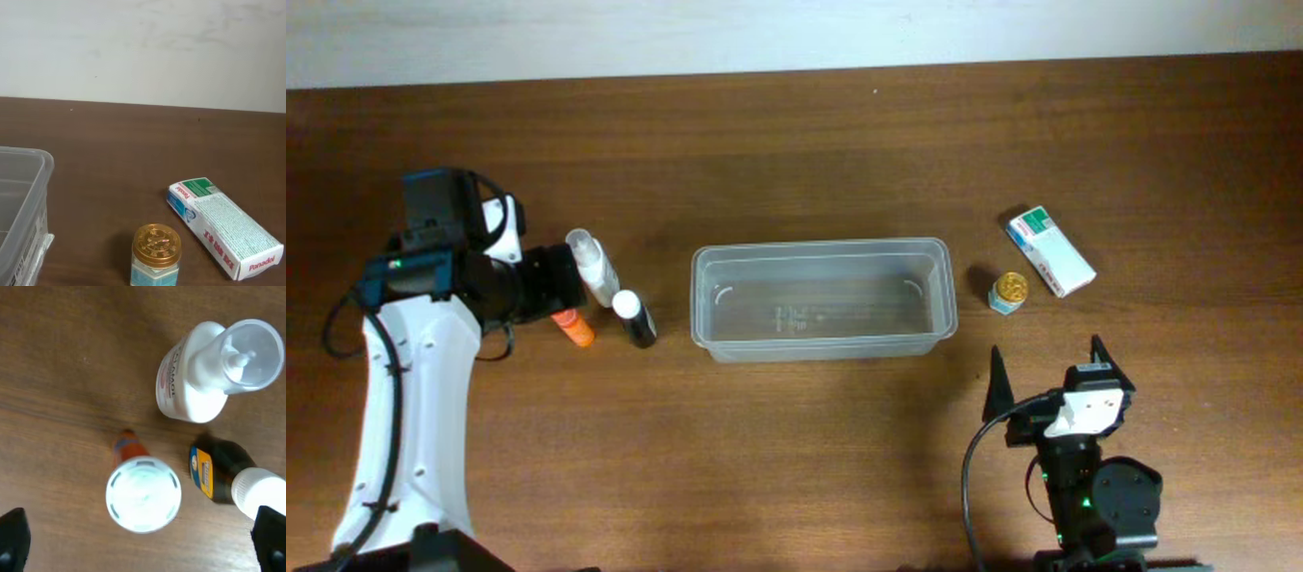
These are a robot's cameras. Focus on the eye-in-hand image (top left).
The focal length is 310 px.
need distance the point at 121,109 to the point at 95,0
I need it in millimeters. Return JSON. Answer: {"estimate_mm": 197}
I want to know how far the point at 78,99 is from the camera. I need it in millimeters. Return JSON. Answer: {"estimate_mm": 622}
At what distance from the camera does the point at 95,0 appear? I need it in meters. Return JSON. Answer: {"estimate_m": 0.527}
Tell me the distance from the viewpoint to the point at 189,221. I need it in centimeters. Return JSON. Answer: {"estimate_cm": 33.5}
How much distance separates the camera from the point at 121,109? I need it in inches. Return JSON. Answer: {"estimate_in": 23.5}
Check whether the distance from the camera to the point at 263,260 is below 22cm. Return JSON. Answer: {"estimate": false}
